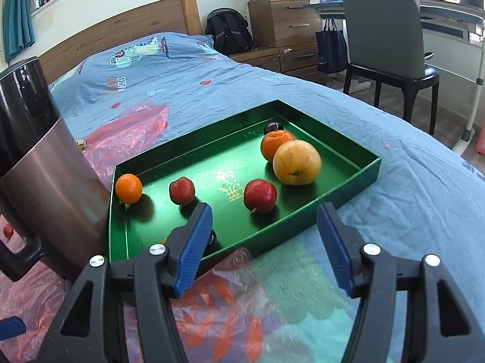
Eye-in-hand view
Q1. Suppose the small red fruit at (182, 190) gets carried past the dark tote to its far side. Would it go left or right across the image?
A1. right

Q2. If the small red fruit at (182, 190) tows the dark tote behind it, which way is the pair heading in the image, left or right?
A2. left

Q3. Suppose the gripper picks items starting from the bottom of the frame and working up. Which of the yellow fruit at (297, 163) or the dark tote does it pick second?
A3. the dark tote

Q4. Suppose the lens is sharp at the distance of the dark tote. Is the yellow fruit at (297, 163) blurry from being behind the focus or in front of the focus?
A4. in front of the focus

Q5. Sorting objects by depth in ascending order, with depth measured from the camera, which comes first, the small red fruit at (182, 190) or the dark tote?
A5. the small red fruit

